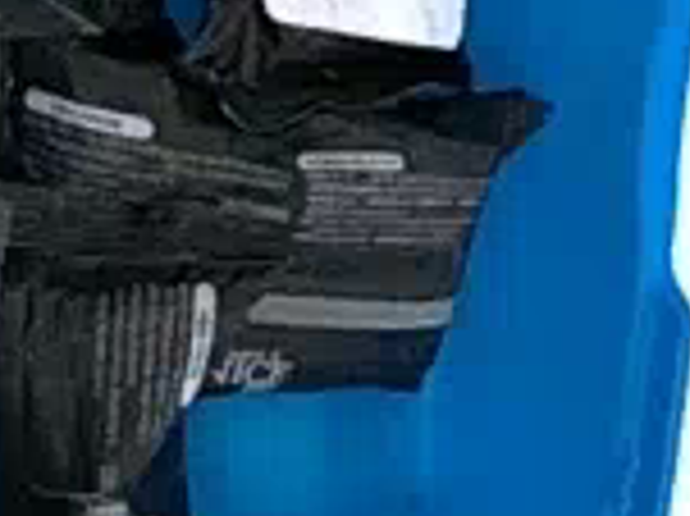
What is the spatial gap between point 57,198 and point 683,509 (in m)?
0.289

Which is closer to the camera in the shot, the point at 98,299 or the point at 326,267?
the point at 98,299

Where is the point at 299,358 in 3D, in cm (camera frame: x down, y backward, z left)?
(2.4, -23.3, 1.0)

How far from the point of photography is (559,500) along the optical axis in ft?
0.851

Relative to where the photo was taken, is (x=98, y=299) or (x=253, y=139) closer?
(x=98, y=299)

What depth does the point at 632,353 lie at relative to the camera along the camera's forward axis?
239 mm

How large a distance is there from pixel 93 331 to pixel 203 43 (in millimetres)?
62

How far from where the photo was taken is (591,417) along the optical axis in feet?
0.816

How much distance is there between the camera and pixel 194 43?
8.10 inches

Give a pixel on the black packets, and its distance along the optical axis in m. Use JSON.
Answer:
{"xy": [376, 253], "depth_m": 0.225}

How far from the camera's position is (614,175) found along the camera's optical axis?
0.767 feet

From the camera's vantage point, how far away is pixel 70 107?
18.6 centimetres

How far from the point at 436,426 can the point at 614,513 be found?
60 millimetres

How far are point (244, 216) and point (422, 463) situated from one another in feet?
0.398

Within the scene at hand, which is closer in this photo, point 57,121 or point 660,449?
point 57,121

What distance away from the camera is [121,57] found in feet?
0.637

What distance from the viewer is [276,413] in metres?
0.271

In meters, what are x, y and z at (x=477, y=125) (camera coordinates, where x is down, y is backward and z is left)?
(-0.031, -0.230, -0.031)
